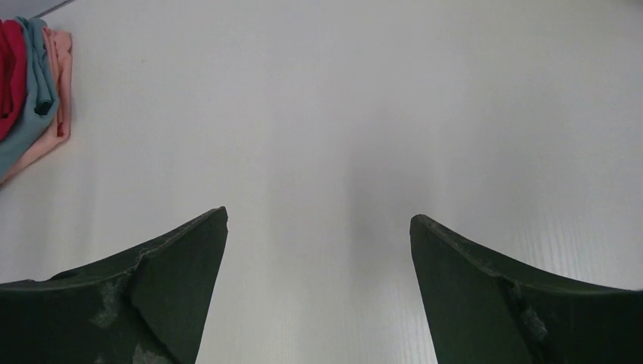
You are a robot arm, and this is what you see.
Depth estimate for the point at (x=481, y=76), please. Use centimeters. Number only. 28.2
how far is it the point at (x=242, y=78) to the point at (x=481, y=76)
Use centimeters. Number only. 25.9
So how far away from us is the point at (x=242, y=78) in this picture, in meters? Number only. 0.389
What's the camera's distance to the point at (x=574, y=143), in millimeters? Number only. 245
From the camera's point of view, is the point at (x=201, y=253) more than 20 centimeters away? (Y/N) N
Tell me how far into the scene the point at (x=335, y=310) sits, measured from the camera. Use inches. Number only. 11.3
